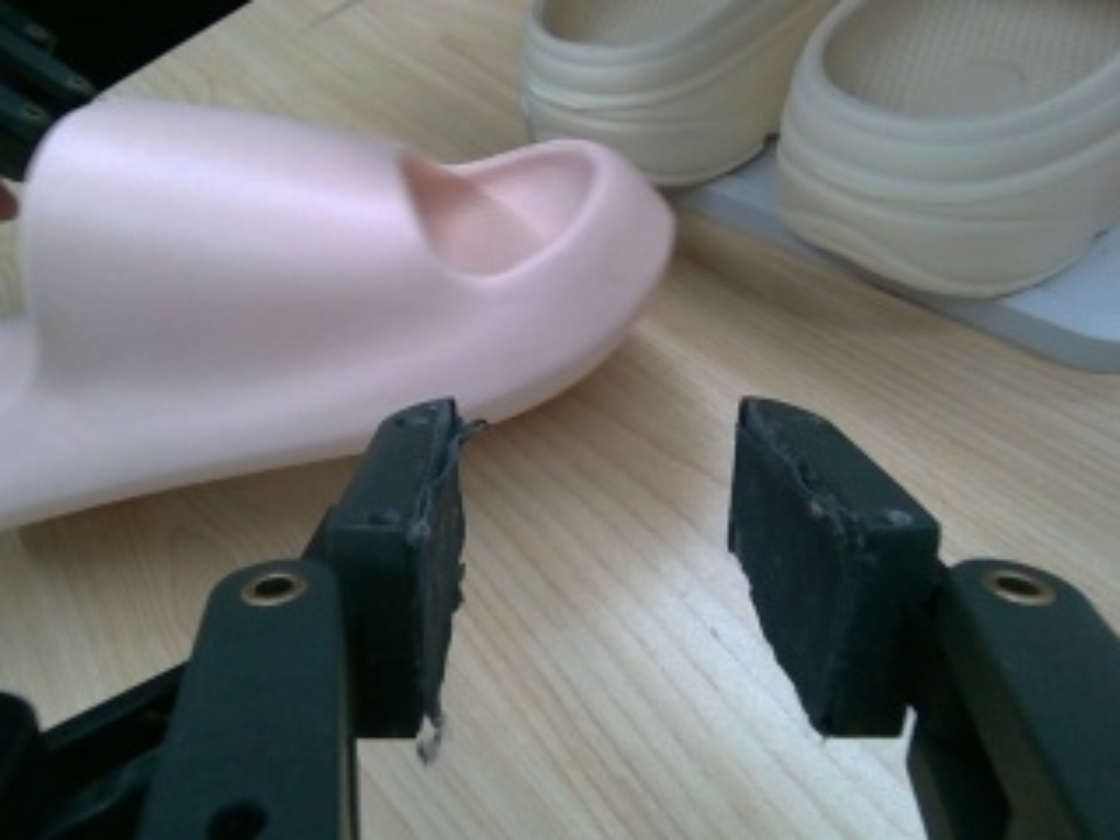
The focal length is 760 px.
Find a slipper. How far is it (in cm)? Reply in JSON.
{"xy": [288, 281], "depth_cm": 17.3}
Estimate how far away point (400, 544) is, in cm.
7.2
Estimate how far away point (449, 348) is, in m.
0.185
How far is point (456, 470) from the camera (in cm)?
9.1
